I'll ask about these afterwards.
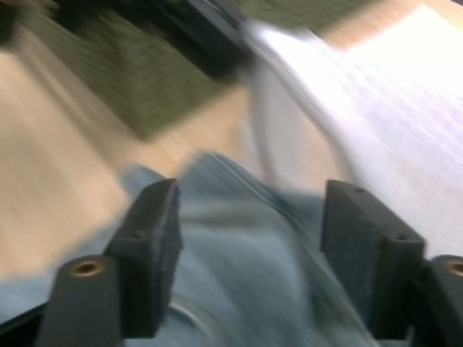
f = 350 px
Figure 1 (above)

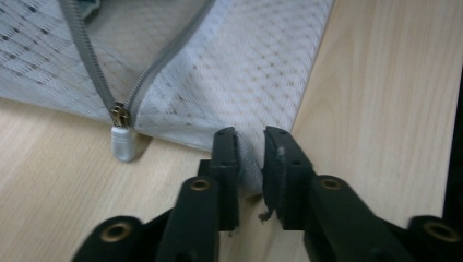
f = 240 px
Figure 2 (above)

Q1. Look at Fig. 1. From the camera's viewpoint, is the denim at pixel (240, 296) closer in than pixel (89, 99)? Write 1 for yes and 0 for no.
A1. 1

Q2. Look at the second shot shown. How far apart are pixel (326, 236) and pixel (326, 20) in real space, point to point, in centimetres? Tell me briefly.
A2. It comes to 12.4 cm.

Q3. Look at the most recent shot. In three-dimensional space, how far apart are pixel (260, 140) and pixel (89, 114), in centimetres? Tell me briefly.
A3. Close to 7.2 cm.

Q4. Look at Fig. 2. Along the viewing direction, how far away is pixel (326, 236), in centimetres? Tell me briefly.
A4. 5.4 cm or so.

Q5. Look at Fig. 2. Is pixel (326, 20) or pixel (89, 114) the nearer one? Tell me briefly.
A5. Pixel (89, 114) sits closer.

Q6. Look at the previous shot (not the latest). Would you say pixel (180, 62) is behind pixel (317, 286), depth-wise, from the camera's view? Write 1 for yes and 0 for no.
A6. 1

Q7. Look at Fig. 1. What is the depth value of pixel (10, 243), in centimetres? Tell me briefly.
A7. 24.6 cm from the camera.

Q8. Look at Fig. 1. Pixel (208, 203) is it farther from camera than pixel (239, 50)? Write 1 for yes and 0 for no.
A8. 1

